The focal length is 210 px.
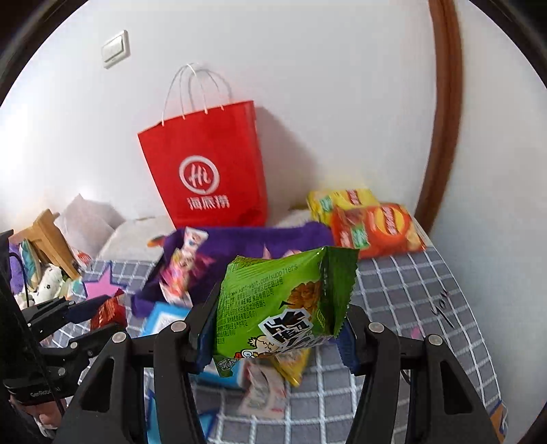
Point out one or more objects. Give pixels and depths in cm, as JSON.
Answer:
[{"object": "green packet", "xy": [285, 304], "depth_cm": 6.3}]

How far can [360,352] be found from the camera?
0.212ft

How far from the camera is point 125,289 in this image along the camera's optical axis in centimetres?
36.1

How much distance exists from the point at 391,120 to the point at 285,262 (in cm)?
51.7

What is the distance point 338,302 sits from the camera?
0.066m

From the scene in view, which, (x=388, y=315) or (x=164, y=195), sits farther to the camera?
(x=164, y=195)

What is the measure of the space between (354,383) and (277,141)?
48.6 cm

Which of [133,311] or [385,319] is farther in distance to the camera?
[133,311]

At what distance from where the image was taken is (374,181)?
51.8cm

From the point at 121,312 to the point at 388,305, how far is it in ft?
1.175

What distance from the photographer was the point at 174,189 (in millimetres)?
404

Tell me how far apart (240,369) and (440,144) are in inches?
25.20

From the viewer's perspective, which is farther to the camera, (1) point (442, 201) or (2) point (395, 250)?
(1) point (442, 201)

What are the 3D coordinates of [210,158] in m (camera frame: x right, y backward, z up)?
(-0.125, -0.358, 0.136)

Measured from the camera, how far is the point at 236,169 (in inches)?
14.76

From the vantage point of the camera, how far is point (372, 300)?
30.9 centimetres

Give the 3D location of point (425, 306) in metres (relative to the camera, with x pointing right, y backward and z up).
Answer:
(0.252, -0.279, -0.127)

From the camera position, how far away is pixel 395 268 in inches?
13.83
